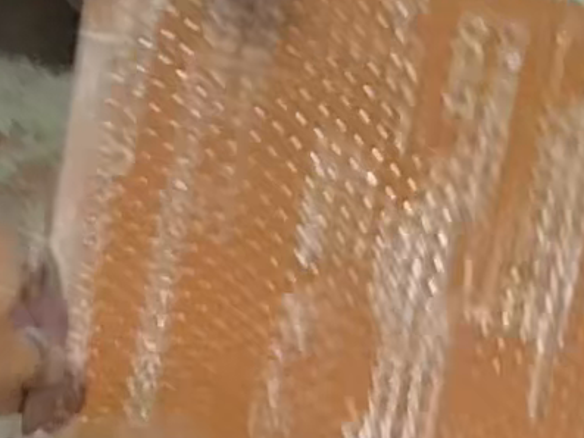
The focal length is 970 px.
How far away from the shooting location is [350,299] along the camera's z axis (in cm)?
46.6

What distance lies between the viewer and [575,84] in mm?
473

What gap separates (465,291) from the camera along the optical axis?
47.4 centimetres

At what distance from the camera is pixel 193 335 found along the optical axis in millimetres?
463

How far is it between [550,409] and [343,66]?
7.75 inches

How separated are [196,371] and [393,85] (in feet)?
0.54

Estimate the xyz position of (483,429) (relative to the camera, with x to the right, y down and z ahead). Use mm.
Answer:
(94, 105, 479)

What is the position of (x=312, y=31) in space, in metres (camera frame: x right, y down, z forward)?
(0.009, -0.087, 0.454)

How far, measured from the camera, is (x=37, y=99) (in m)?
0.53

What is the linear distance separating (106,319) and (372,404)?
0.14 meters

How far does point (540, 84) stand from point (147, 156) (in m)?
0.19

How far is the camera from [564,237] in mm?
477

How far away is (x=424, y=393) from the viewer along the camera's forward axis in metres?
0.47

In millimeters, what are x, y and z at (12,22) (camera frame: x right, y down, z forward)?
(-153, -107, 523)

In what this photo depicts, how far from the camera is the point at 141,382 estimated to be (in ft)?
1.51

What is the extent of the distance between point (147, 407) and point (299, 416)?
0.243 feet

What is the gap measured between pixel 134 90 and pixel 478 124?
0.16 m

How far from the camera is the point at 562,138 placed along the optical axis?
0.47 m
